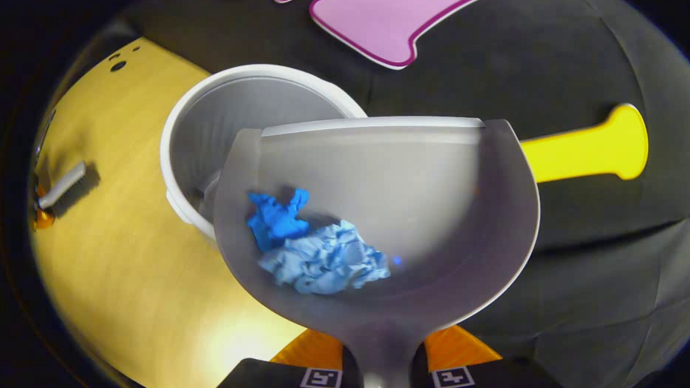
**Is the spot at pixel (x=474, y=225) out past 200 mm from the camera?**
Nope

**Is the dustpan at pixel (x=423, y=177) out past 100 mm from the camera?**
Yep

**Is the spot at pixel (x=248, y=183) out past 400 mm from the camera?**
Nope

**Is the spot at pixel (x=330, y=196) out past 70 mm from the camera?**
Yep

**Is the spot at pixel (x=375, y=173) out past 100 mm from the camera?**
Yep

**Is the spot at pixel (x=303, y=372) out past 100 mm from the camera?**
Nope

